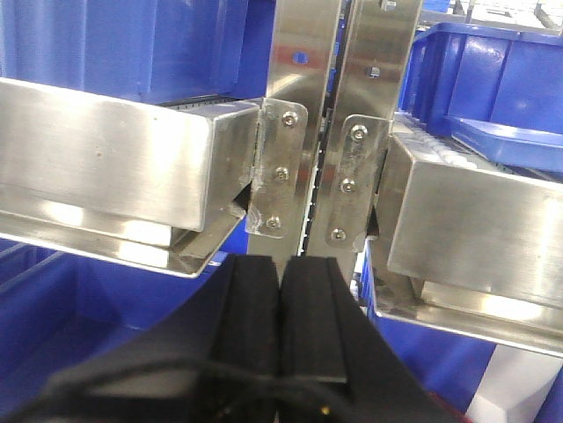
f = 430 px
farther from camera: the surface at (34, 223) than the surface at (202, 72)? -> no
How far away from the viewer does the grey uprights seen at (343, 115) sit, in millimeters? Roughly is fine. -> around 347 millimetres
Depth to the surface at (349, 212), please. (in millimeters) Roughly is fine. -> around 377 millimetres
